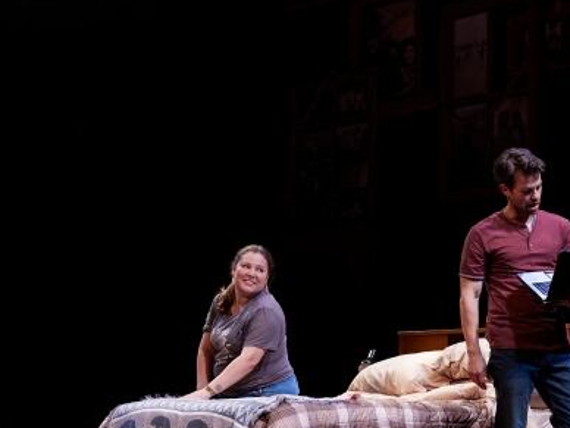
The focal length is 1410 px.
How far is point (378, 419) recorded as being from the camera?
5.31 metres

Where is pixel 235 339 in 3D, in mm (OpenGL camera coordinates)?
(-199, -506, -5734)

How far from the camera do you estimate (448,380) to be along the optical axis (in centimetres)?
593

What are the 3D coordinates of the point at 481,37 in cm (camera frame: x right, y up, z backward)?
(104, 94, -751)

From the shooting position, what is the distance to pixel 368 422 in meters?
5.28

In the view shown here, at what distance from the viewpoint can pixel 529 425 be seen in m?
5.64

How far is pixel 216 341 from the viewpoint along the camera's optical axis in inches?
230

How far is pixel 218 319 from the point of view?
5.91m

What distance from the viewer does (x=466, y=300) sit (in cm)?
512

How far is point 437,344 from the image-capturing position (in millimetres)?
6883

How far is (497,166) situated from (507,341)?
645mm

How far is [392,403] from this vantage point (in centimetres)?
542

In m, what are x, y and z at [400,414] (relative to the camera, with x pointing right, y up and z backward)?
(0.44, -0.76, -5.37)
